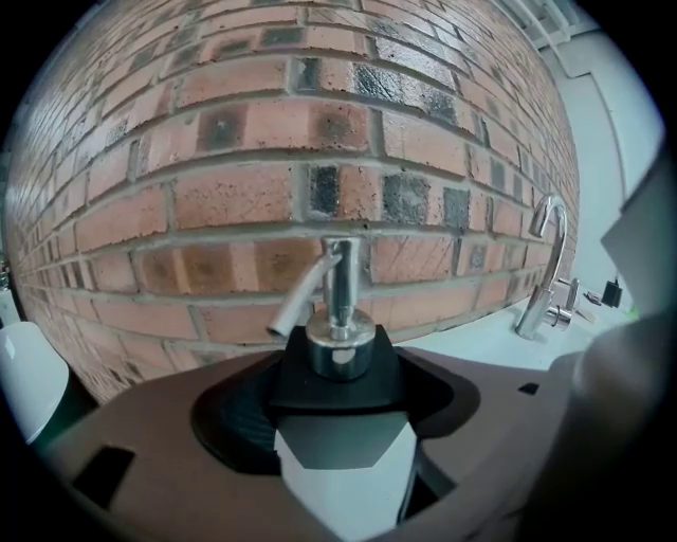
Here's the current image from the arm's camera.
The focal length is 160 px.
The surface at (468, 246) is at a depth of 17.5 cm.
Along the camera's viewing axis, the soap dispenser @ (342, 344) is 7.9 cm out.
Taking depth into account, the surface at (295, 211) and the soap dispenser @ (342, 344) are 10.8 cm apart.
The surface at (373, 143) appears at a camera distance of 12.3 cm.
